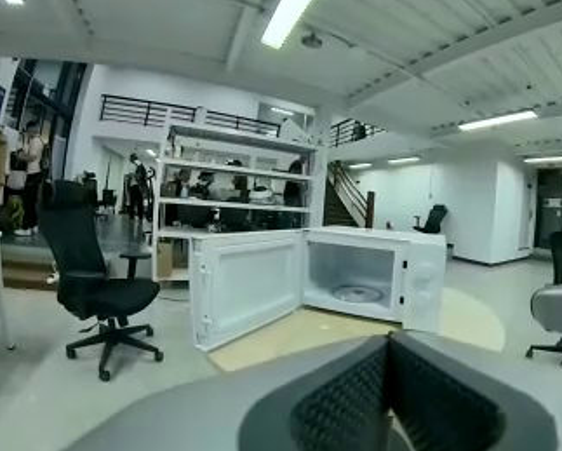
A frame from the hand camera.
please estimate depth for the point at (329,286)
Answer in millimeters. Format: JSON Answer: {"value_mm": 953}
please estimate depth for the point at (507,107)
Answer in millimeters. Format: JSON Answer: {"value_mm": 2835}
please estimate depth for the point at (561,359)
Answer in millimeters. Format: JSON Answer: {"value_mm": 1106}
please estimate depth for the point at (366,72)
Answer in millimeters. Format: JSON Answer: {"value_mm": 3082}
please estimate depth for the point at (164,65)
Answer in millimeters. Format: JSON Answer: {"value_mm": 3293}
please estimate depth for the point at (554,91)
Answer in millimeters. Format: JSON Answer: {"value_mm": 1943}
